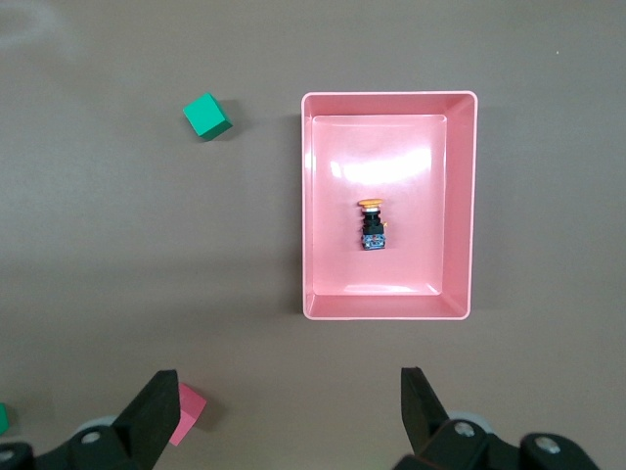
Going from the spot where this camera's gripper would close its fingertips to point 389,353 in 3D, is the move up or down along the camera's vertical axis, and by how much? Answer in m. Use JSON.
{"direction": "down", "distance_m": 0.143}

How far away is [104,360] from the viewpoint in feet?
2.211

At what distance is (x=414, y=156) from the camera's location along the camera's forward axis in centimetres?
61.6

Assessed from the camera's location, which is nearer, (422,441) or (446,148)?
(422,441)

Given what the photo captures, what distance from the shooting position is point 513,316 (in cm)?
63.8

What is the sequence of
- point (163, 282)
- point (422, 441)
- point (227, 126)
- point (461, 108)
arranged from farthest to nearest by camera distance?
point (163, 282), point (227, 126), point (461, 108), point (422, 441)

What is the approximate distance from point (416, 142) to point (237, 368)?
492 millimetres

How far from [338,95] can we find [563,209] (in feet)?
1.363

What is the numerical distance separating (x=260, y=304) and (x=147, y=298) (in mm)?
200

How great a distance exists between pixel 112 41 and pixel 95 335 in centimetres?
50.2

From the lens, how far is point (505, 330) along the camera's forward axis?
641mm

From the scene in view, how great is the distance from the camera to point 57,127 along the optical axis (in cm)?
63.2

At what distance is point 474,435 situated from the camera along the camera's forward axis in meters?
0.101

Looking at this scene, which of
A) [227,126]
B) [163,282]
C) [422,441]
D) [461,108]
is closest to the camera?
[422,441]

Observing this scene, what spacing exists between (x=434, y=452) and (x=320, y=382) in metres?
0.605

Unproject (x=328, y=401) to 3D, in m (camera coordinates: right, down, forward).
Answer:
(0.023, 0.292, 0.666)

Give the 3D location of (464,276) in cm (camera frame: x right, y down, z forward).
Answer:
(21.9, 5.9, 55.6)

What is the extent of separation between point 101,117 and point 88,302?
32.0cm

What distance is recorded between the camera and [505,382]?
0.650 metres

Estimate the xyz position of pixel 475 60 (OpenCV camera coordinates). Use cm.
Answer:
(25.5, -28.0, 59.6)

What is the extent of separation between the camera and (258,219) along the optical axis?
63.7cm

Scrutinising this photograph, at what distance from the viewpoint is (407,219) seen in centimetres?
62.8

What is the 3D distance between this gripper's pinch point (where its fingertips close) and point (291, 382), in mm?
539

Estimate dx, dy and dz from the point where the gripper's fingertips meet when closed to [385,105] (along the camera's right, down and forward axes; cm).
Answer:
(11.6, -25.6, 40.2)

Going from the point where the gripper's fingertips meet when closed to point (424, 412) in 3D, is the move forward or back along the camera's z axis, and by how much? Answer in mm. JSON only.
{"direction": "back", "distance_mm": 47}

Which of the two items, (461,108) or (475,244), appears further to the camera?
(475,244)

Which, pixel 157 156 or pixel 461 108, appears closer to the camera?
pixel 461 108
